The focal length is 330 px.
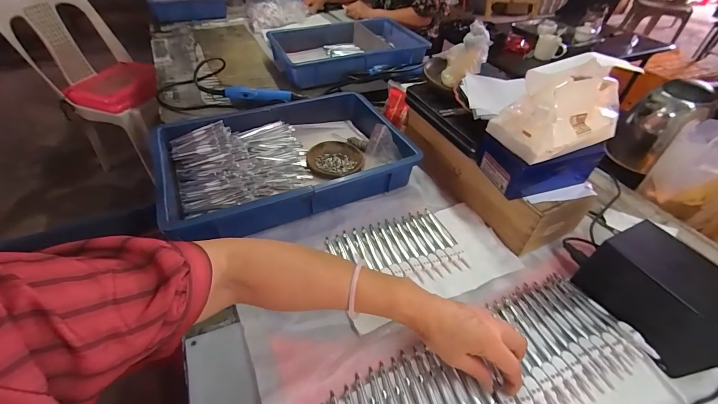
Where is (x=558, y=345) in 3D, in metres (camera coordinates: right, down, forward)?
(0.251, 0.180, 0.410)

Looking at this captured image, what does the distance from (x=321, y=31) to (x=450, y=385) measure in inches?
43.17

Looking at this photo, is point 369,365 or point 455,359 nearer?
point 455,359

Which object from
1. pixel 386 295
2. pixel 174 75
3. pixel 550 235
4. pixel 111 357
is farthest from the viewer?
pixel 174 75

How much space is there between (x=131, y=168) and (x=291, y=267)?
5.989ft

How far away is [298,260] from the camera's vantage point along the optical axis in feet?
1.11

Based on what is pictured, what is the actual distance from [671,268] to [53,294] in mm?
605

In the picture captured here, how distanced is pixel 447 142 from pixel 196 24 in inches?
50.28

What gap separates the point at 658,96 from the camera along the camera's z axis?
0.70 metres

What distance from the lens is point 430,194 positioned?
0.61 m

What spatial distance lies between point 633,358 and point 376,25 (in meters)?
1.18

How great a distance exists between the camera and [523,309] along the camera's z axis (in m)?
0.45

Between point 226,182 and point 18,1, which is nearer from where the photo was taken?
point 226,182

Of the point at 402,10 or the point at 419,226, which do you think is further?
the point at 402,10

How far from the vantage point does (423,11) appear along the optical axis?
135.1 cm

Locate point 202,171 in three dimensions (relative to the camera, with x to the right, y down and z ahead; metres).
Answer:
(-0.285, -0.055, 0.589)

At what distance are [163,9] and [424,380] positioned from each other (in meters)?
1.71

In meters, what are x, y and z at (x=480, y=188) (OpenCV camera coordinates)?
(0.205, -0.023, 0.548)

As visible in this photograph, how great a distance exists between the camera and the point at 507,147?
0.46 metres

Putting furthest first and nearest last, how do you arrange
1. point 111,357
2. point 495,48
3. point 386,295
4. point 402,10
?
point 495,48 > point 402,10 > point 386,295 > point 111,357

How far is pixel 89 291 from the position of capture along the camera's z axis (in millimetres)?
220

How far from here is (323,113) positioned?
754mm

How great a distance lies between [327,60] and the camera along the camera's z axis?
2.936ft
